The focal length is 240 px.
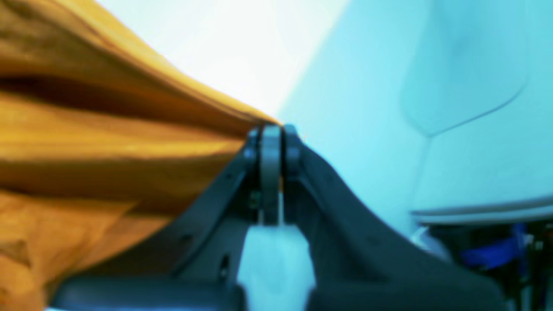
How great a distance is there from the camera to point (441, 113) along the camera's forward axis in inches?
11.78

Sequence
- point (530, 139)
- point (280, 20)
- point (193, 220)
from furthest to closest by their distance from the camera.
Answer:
point (280, 20) → point (530, 139) → point (193, 220)

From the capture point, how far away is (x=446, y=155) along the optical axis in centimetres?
25.2

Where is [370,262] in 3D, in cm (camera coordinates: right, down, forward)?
(2.0, 2.3, 5.1)

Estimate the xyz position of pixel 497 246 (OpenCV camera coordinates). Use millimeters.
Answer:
(223, 91, 235)

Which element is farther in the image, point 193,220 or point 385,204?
point 385,204

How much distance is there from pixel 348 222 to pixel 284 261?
15.8cm

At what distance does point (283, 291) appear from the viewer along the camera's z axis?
19.5 centimetres

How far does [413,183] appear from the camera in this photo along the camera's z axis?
0.270 metres

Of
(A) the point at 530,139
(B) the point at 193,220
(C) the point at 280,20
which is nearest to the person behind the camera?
(B) the point at 193,220

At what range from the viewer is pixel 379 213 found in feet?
0.810

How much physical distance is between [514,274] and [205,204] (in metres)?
0.337

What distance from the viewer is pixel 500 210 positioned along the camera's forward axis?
0.576 feet

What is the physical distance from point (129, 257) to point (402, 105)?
1.054 feet

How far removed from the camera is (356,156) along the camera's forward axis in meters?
0.254

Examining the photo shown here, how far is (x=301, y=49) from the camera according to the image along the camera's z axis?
264 mm

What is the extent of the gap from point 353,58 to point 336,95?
0.201 feet

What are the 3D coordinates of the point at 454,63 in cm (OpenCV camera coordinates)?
(24.6, -12.9, 32.6)

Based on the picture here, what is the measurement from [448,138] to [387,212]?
0.110m

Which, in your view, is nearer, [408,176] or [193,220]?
[193,220]

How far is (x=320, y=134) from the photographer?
24.5 centimetres

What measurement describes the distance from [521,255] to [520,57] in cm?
20.6

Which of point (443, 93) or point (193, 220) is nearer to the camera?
point (193, 220)
